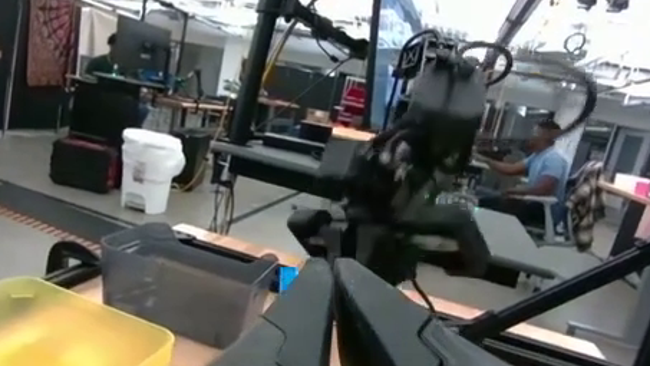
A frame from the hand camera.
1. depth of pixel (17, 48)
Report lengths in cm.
439.3 cm
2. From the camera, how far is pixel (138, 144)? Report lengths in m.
3.554 m
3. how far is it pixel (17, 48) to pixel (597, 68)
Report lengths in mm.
5491 mm
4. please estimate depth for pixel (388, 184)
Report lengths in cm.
38.1 cm
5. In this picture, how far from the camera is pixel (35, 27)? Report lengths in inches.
176.8 in
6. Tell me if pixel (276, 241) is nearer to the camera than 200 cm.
No
